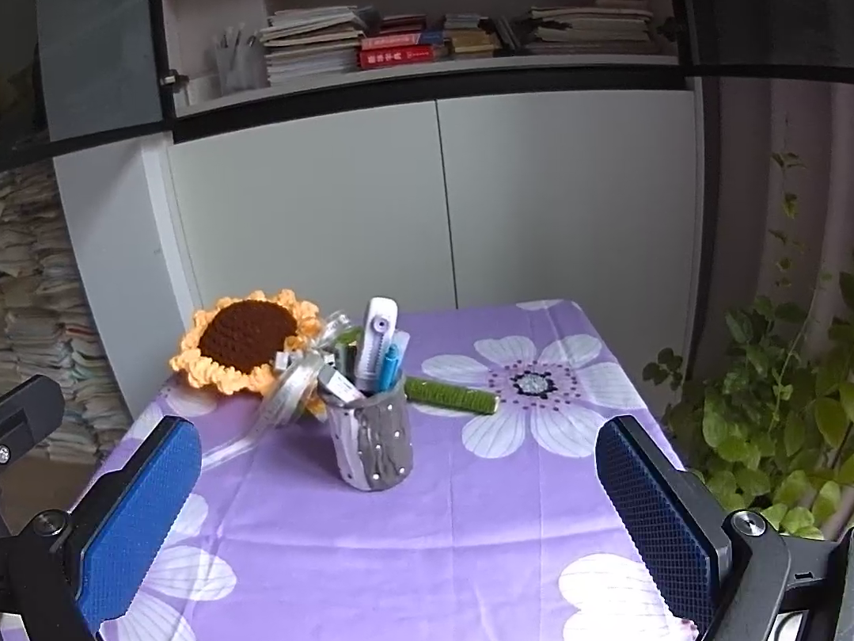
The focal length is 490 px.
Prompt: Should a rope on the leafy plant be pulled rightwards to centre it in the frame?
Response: No.

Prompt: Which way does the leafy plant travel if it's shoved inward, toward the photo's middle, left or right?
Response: Left.

